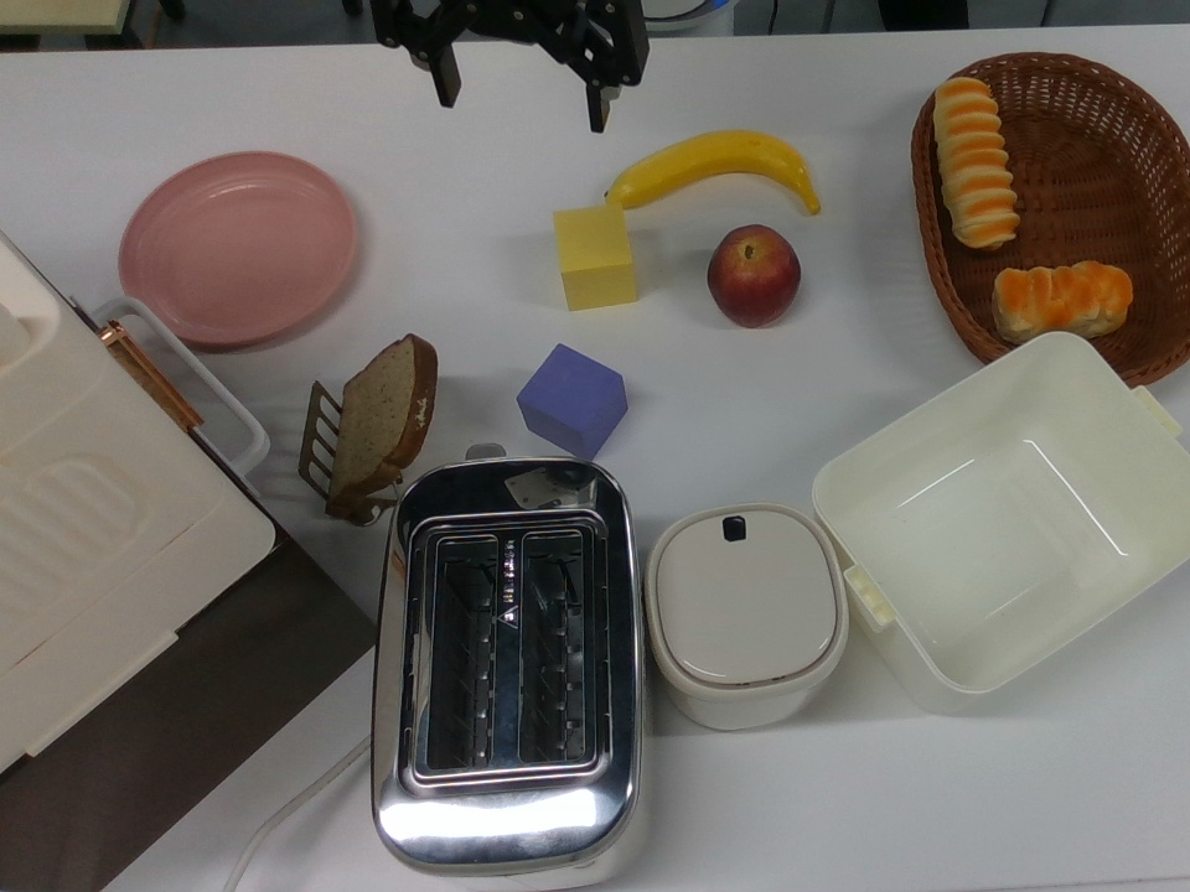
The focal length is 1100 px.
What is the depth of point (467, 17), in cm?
59.2
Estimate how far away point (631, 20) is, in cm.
60.0
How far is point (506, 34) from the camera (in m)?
0.609
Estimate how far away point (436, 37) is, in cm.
61.3
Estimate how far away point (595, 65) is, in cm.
62.0
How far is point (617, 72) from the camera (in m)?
0.618
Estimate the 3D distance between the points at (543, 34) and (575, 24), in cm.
3.0
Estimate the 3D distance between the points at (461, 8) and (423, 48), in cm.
5.3
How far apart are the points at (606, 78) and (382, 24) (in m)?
0.128
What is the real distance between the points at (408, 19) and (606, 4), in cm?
13.2
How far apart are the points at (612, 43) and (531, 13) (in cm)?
4.5
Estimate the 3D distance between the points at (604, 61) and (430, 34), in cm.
9.6
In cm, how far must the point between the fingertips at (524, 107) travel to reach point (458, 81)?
4.4
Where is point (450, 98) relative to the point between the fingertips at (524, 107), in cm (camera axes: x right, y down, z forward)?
-4.3, -0.3, -0.7
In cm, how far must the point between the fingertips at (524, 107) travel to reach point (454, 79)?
4.4
